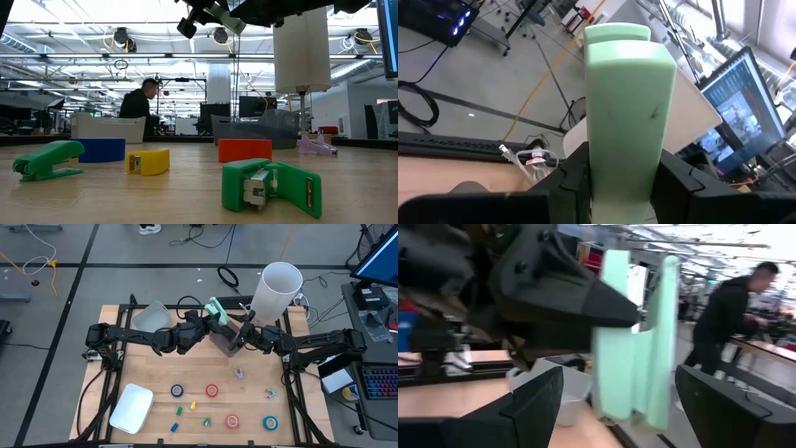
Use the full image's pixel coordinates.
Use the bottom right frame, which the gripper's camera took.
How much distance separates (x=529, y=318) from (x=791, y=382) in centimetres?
269.8

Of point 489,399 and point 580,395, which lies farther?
point 580,395

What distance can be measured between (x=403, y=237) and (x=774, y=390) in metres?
2.477

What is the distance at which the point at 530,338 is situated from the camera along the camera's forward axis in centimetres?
14.9

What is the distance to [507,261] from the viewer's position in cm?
9.5

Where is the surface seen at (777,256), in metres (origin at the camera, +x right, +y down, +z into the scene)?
(3.401, -1.503, 3.895)

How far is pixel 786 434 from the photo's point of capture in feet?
0.162

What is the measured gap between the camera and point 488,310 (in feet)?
0.415

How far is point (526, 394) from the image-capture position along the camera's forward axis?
72mm

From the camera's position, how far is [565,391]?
1.983ft

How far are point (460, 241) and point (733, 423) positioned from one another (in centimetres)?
15.3

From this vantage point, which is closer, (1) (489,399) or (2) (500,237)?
(2) (500,237)

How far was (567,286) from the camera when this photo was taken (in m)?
0.113

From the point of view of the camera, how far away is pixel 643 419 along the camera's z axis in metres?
0.103

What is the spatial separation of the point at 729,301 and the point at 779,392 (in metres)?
0.919

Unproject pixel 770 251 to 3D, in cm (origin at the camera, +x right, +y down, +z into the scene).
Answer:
(329.5, -162.0, 394.4)

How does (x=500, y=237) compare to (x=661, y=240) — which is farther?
(x=661, y=240)
